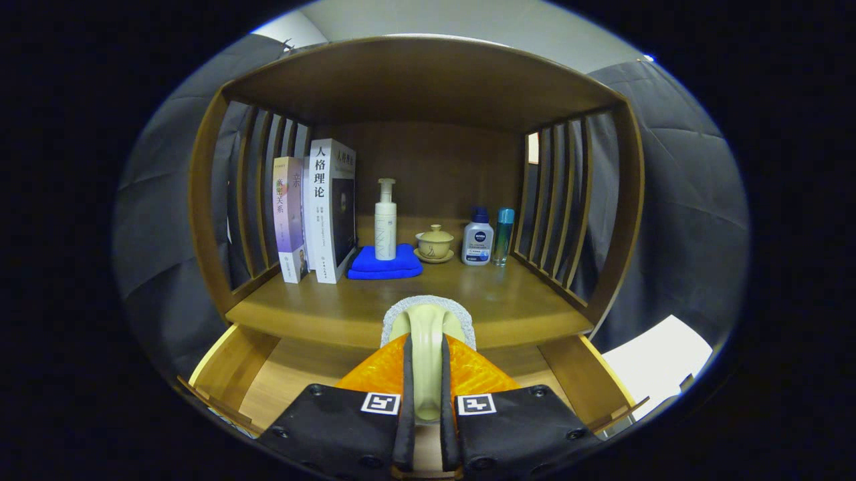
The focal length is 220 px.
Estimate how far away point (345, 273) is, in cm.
37.0
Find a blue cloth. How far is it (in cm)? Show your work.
Location: (402, 268)
Edge pixels: (352, 264), (418, 260)
Apparent size = sqrt((418 - 352)**2 + (264 - 260)**2) = 66 px
Actual size ~ 12.0 cm
Distance = focal length * actual size / apparent size = 220 * 12.0 / 66 = 40.0 cm
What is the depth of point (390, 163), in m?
0.46
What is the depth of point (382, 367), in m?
0.09
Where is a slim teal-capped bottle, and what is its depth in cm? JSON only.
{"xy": [506, 212], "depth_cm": 42.8}
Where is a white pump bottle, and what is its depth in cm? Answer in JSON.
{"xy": [384, 208], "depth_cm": 40.1}
